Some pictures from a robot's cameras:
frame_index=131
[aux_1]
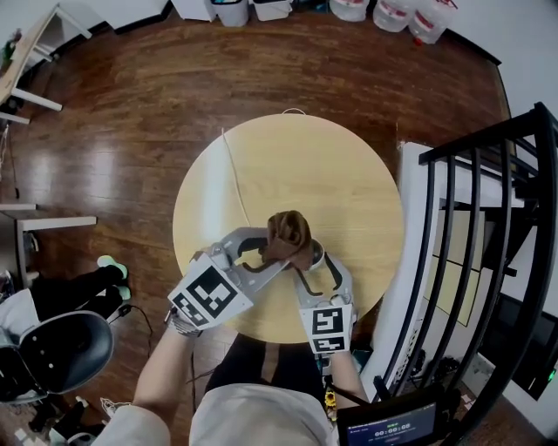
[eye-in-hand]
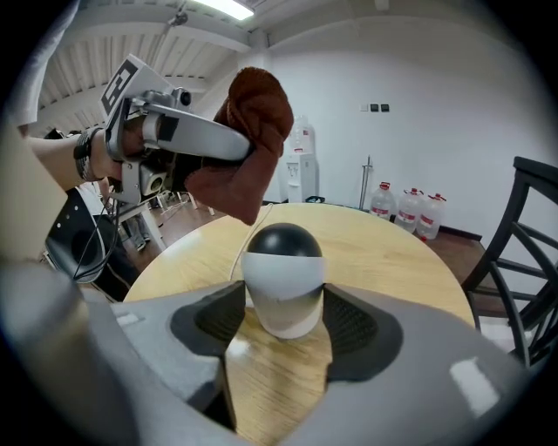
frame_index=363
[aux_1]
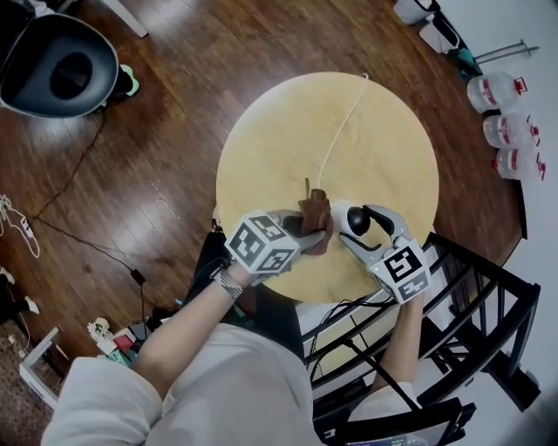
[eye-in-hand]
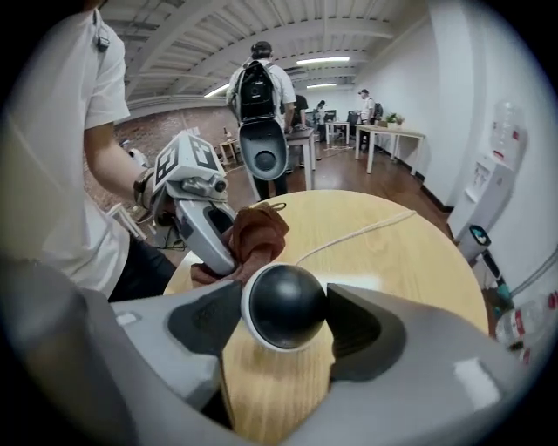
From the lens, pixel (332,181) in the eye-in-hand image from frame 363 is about 1.95 m away.
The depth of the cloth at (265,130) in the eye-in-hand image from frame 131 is 0.11 m.
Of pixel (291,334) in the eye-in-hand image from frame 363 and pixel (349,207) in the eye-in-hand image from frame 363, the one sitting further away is pixel (349,207) in the eye-in-hand image from frame 363.
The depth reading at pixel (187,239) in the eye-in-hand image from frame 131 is 0.30 m.
